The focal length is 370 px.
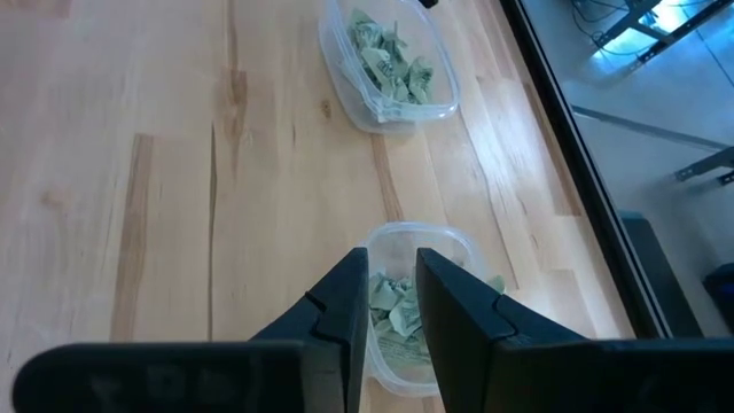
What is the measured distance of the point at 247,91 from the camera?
0.270 meters

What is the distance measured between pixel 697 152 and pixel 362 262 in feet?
11.924

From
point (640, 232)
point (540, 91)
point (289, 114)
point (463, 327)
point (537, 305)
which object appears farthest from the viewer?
point (640, 232)

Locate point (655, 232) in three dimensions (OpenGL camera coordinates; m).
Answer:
(1.597, -0.155, -2.034)

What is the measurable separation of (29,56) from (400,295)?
25.3 centimetres

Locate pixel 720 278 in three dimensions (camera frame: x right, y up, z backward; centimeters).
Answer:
(189.5, -39.5, -197.3)

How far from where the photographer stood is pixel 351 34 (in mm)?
320

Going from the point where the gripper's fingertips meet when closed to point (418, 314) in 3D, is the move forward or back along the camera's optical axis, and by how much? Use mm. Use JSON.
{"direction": "forward", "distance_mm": 85}

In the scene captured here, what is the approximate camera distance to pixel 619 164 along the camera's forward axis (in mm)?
2202

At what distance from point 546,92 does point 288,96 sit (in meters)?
0.317

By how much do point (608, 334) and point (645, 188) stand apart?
238.6cm

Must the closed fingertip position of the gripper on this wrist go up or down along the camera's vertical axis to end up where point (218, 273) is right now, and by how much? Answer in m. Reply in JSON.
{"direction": "down", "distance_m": 0.020}

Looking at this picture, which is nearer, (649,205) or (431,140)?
(431,140)

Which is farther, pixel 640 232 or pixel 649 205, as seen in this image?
pixel 649 205

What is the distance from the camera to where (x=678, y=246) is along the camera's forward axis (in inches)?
81.68

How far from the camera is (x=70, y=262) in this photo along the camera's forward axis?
0.598 ft

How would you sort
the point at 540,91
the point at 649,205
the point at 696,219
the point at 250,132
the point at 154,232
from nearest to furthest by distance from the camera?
the point at 154,232 < the point at 250,132 < the point at 540,91 < the point at 649,205 < the point at 696,219

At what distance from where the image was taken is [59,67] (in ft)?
0.722

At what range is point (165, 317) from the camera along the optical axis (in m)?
0.190

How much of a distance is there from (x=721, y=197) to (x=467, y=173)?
10.702ft

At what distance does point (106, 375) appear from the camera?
36 millimetres

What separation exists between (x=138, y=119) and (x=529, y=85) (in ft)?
1.343

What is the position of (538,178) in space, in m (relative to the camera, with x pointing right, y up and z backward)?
(0.173, 0.026, -0.373)

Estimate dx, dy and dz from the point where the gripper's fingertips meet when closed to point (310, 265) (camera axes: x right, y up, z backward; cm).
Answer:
(-4.5, -2.0, -12.5)

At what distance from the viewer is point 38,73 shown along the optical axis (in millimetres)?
213

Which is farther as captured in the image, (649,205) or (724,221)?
(724,221)

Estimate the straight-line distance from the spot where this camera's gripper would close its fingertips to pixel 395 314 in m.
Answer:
0.088
